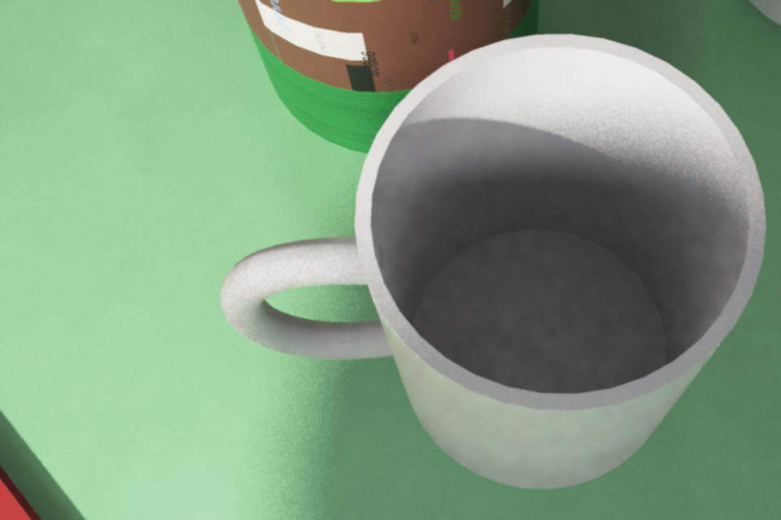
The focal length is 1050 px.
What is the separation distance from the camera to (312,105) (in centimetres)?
30.5

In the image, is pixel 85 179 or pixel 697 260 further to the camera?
pixel 85 179

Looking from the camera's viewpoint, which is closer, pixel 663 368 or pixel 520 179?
pixel 663 368

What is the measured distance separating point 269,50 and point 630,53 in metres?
0.117

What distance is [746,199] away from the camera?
0.646ft

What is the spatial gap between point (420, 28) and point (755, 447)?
0.143 m

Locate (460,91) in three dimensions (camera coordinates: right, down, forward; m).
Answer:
(0.014, -0.035, 0.218)

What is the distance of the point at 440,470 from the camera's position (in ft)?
0.945

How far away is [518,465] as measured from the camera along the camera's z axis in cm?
25.1

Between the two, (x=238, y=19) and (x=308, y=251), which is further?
(x=238, y=19)

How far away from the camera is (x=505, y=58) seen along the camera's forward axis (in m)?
0.213

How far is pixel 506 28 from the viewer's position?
28.1cm

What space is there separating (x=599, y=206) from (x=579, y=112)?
4.9cm

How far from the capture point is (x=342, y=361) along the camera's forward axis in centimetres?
30.1

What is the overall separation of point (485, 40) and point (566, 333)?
0.275 ft

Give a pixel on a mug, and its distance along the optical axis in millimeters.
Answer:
(534, 254), 302 millimeters

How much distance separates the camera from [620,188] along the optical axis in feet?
0.857

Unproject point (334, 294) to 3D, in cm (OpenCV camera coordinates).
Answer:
(-1.6, 1.0, 30.8)
